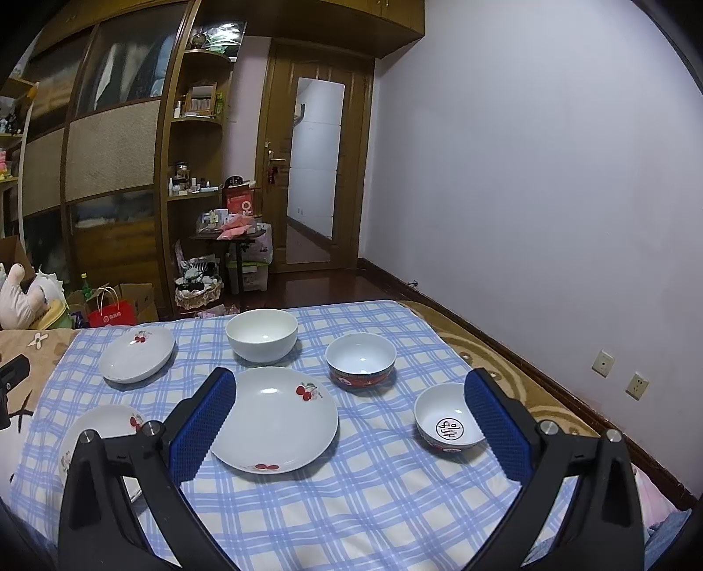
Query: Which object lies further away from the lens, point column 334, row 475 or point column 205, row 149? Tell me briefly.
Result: Point column 205, row 149, it's more distant.
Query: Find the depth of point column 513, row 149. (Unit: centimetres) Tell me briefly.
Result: I'd estimate 100cm.
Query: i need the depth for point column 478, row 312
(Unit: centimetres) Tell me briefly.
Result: It's roughly 136cm from the lens.
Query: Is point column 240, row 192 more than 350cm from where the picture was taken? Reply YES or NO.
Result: NO
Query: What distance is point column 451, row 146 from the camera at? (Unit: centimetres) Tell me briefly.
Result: That's 135cm.
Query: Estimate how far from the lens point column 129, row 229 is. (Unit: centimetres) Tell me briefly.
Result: The camera is 113cm from point column 129, row 229.
